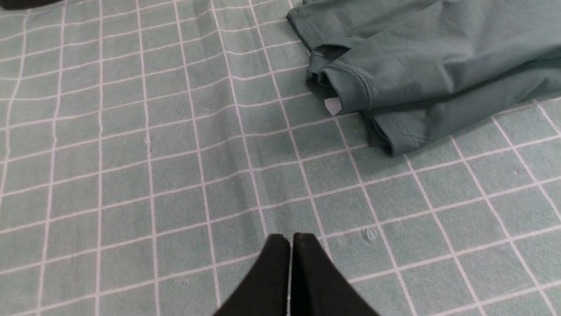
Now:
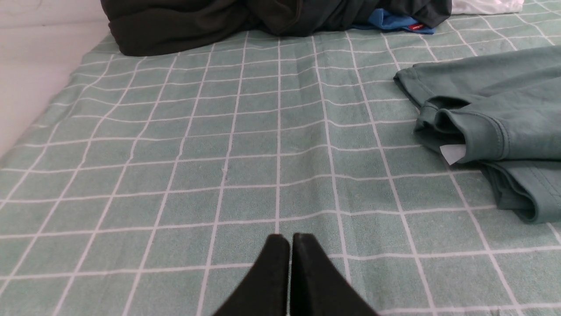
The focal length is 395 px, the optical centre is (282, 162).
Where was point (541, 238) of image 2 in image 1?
[397, 167]
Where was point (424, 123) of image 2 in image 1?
[312, 75]
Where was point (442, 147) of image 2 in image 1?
[325, 100]
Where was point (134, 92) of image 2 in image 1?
[32, 60]
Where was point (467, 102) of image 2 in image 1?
[347, 48]
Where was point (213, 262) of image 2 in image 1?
[157, 231]
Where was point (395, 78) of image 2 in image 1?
[287, 17]
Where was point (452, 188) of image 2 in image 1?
[336, 132]
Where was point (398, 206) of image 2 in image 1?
[297, 155]
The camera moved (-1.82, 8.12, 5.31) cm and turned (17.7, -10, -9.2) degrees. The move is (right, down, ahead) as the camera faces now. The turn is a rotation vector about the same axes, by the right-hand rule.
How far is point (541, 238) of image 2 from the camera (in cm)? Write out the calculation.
In image 1: (397, 167)
Lens distortion: small
Without the rotation = (397, 167) rotated by (-17.7, 10, 9.2) degrees = (474, 326)
Shift in y = 326 − 238 = 88 px
Pixels from centre = 326 − 162 = 164 px
Depth = (focal length × move down − pixels from centre × move ahead) ÷ shift = (395 × 8.12 − 164 × 5.31) ÷ 88 = (3207.4 − 870.84) ÷ 88 = 2336.56 ÷ 88 = 26.6 cm
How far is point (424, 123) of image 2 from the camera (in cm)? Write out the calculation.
In image 1: (312, 75)
Lens distortion: small
Without the rotation = (312, 75) rotated by (-17.7, 10, 9.2) degrees = (386, 209)
Shift in y = 209 − 123 = 86 px
Pixels from centre = 209 − 162 = 47 px
Depth = (focal length × move down − pixels from centre × move ahead) ÷ shift = (395 × 8.12 − 47 × 5.31) ÷ 86 = (3207.4 − 249.57) ÷ 86 = 2957.83 ÷ 86 = 34.4 cm
